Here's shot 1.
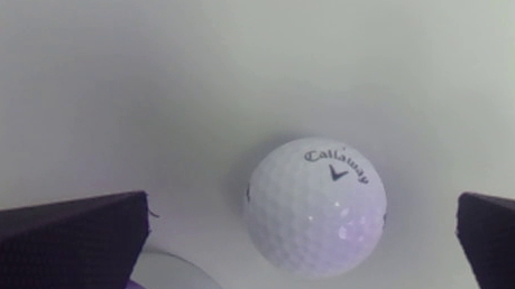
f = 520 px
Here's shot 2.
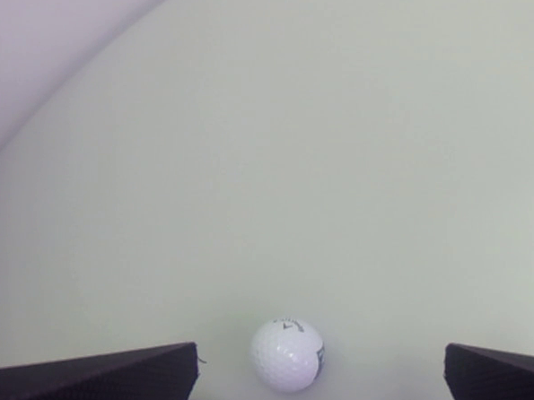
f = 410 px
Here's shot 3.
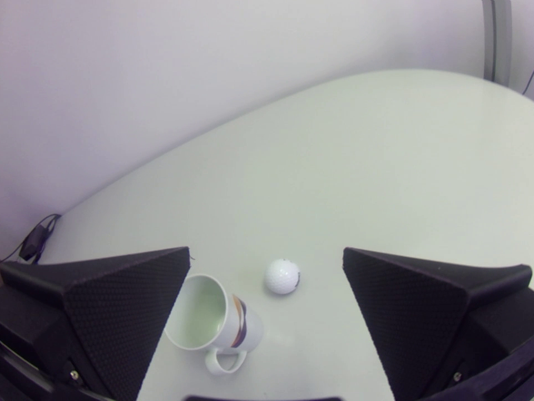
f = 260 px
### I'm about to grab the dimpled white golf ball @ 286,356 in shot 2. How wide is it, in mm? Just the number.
41

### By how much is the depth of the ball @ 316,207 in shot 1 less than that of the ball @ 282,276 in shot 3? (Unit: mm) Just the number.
142

